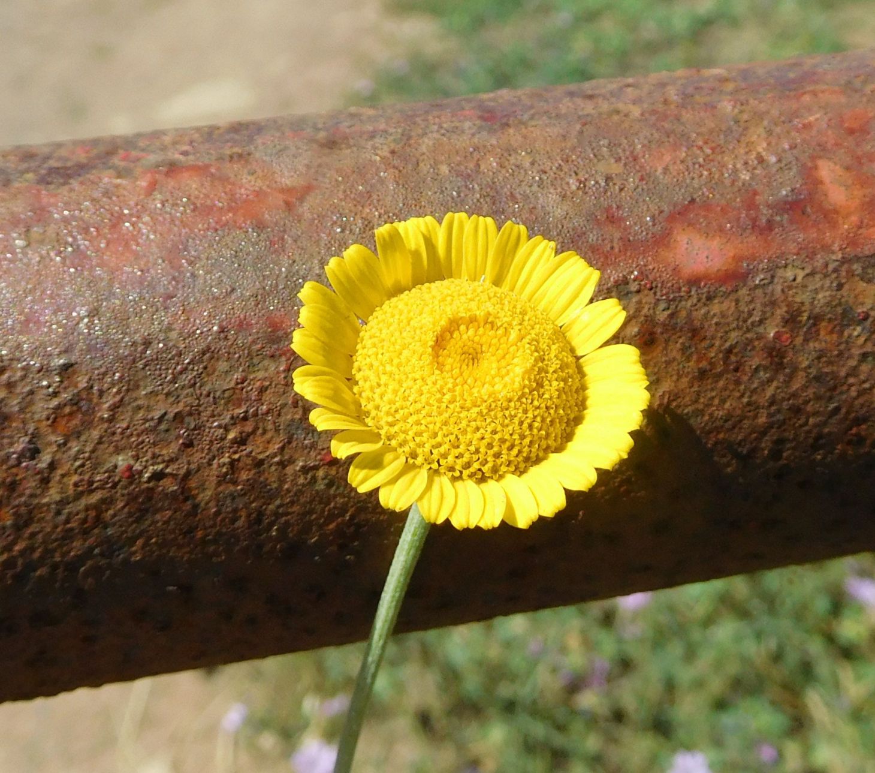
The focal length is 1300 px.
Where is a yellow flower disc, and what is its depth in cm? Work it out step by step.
Location: (467, 370)
Edges: (299, 294), (630, 439)
Size in the image = sqrt((630 - 299)**2 + (439 - 294)**2) = 361 px
Physical size ~ 3.4 cm
Depth = focal length * physical size / size in the image = 1300 * 3.4 / 361 = 12.2 cm
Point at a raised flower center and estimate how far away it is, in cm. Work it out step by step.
Location: (466, 379)
Edges: (358, 344), (580, 414)
Size in the image = sqrt((580 - 358)**2 + (414 - 344)**2) = 233 px
Physical size ~ 2.2 cm
Depth = focal length * physical size / size in the image = 1300 * 2.2 / 233 = 12.3 cm
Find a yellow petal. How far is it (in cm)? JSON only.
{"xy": [358, 280], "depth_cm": 12.5}
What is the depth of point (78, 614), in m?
0.124
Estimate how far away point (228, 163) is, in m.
0.135
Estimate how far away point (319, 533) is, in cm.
12.2
